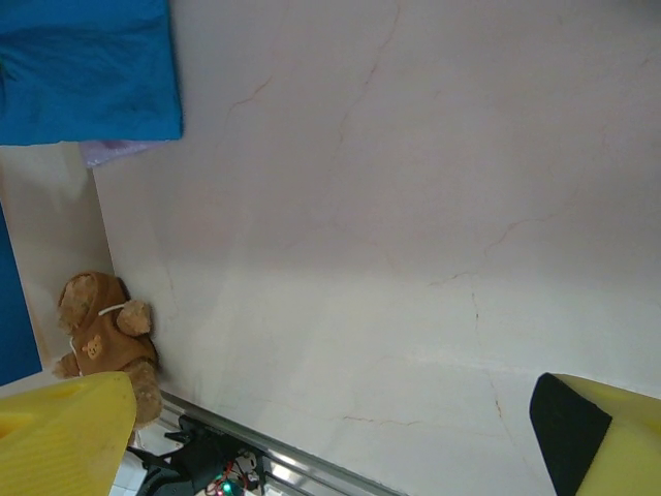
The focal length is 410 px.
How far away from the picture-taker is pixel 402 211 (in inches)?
13.30

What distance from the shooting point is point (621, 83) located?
231 millimetres

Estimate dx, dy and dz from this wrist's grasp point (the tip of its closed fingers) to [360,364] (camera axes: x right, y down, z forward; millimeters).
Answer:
(31, 81, 306)

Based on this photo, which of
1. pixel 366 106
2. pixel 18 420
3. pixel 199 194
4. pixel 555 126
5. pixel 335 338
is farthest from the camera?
pixel 199 194

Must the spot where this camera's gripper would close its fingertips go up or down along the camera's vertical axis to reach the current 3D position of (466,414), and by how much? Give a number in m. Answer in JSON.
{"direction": "down", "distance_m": 0.106}

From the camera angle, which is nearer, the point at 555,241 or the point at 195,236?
the point at 555,241

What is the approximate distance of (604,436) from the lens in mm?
71

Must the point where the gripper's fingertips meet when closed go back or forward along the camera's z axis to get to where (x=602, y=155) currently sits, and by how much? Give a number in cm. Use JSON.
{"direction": "forward", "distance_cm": 14.9}

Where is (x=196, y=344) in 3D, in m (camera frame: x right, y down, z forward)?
(-0.195, 0.142, 0.597)

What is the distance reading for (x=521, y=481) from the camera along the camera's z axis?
31.8 cm

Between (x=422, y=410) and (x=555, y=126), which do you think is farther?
(x=422, y=410)

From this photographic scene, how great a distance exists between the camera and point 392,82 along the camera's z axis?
12.63 inches

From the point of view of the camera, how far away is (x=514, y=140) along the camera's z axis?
27.3 cm

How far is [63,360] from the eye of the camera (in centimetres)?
68.6

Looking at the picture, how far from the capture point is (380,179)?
1.132 ft

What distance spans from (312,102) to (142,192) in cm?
36.2

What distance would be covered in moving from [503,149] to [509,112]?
0.024 m

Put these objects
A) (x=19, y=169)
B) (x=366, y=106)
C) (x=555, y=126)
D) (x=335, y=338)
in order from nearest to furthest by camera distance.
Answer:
1. (x=555, y=126)
2. (x=366, y=106)
3. (x=335, y=338)
4. (x=19, y=169)

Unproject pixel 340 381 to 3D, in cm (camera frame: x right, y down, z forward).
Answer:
(1.2, 14.0, 42.4)

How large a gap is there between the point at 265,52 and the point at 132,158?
1.052 ft

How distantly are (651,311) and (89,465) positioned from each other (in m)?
0.293

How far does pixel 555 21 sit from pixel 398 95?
0.113 m

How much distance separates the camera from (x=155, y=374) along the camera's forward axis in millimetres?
661

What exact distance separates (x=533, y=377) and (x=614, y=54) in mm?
217

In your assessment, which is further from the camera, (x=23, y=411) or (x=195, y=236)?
(x=195, y=236)

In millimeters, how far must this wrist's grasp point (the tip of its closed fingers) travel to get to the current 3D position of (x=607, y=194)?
237

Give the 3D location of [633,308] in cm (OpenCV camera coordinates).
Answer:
(18.9, 3.7, 24.9)
